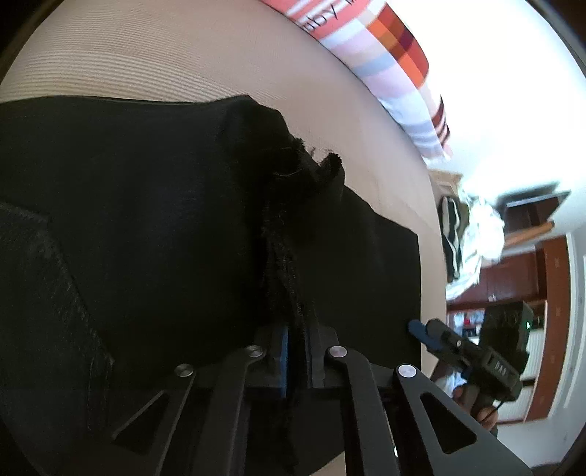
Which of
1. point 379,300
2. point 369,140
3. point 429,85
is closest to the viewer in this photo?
point 379,300

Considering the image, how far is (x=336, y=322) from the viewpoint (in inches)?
5.32

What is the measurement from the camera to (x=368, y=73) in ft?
0.98

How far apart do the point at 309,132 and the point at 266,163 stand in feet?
0.27

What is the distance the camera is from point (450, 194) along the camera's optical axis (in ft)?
2.50

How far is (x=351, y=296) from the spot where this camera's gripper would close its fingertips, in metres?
0.04

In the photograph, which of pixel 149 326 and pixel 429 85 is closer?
pixel 149 326

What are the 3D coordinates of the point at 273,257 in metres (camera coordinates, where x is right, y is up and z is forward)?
(-0.010, -0.004, 0.103)

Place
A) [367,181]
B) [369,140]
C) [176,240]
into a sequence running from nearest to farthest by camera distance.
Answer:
[176,240] < [367,181] < [369,140]

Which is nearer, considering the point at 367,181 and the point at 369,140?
the point at 367,181

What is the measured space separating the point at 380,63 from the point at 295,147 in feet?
1.09

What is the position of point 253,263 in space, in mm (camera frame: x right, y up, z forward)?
(-18, -7, 99)

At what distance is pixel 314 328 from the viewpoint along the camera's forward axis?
8.5 cm

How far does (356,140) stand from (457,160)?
31.30 inches

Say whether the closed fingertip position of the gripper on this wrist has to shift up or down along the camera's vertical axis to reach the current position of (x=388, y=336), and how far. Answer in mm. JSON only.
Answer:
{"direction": "down", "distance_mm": 45}

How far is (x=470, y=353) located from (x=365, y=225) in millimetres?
161

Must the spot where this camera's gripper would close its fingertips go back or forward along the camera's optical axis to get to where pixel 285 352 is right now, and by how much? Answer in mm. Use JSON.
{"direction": "back", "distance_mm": 59}

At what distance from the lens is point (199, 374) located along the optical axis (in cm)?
6.0

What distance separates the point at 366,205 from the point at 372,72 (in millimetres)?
305

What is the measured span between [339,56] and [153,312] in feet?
1.40

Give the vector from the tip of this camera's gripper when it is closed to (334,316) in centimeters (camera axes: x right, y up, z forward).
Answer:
(2.6, -0.8, 0.4)

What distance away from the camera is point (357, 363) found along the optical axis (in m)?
0.06

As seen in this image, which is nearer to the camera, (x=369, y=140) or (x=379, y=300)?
(x=379, y=300)

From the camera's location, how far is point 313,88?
19.1 cm

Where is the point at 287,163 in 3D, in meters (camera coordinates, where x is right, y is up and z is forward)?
(-0.003, 0.045, 0.113)

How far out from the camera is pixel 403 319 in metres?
0.20

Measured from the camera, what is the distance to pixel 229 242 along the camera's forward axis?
0.301 feet
